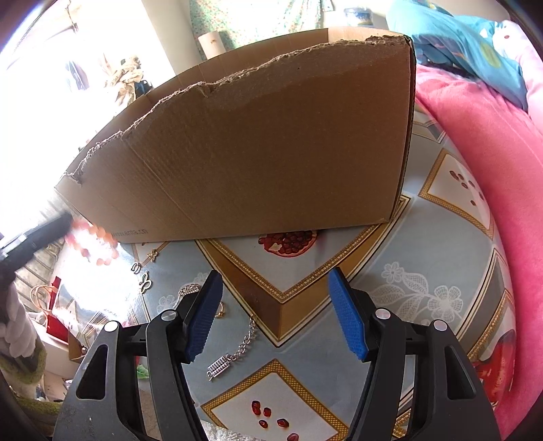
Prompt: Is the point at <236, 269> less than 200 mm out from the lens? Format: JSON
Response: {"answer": true}

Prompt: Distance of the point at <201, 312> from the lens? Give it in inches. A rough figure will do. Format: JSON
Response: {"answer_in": 3}

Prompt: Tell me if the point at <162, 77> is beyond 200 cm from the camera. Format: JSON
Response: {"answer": false}

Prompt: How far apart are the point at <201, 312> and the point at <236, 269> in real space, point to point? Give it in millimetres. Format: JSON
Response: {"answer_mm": 45}

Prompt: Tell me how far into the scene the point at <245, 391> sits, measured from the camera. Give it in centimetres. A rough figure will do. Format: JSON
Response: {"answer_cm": 8}

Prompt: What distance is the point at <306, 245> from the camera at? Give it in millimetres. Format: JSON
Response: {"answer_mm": 121}

